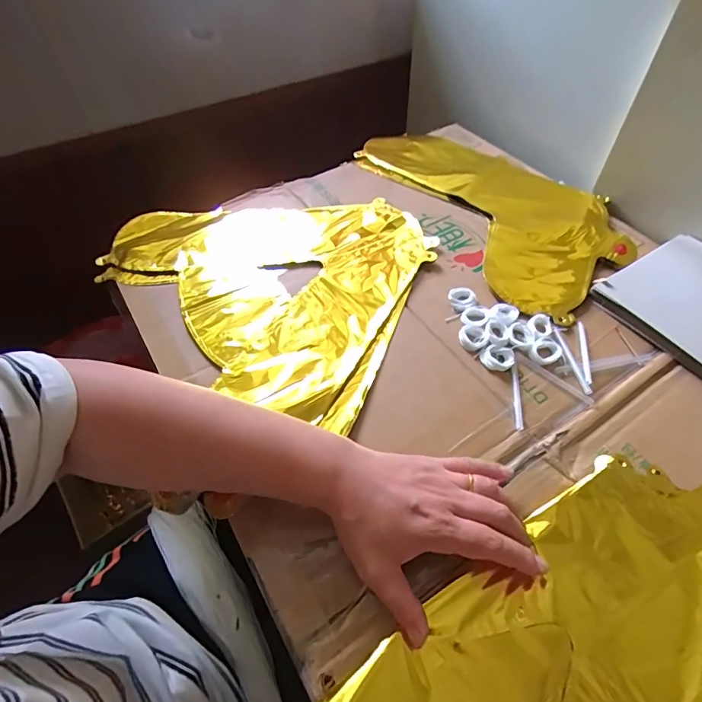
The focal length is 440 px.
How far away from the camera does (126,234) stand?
1.853 ft

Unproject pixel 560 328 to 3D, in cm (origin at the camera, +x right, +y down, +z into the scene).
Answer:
(21.6, -2.3, 45.3)

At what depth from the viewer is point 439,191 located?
0.619 meters

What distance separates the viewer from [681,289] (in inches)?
18.83

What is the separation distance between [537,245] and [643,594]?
380 millimetres

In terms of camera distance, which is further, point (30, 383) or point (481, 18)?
point (481, 18)

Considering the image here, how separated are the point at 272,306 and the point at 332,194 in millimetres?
236

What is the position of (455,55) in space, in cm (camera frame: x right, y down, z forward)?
(24.2, -68.3, 101.4)

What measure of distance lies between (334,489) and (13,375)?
0.676 feet

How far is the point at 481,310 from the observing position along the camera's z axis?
0.463 meters

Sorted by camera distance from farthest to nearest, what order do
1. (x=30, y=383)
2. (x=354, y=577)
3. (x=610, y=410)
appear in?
(x=610, y=410)
(x=354, y=577)
(x=30, y=383)

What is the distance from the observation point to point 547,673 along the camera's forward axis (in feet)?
0.921

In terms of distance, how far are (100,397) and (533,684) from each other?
1.100 ft

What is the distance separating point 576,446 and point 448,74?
1.004m

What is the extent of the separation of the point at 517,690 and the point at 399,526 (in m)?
0.123

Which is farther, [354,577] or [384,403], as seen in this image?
[384,403]

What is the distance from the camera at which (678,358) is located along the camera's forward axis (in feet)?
1.423

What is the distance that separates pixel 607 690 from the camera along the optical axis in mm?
276

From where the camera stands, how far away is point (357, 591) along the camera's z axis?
1.038 ft

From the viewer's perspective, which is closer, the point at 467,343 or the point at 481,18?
the point at 467,343

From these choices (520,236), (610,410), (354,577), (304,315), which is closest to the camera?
(354,577)

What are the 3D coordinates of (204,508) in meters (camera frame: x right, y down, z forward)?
(-0.179, 0.193, 0.534)

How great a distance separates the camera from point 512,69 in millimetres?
1081
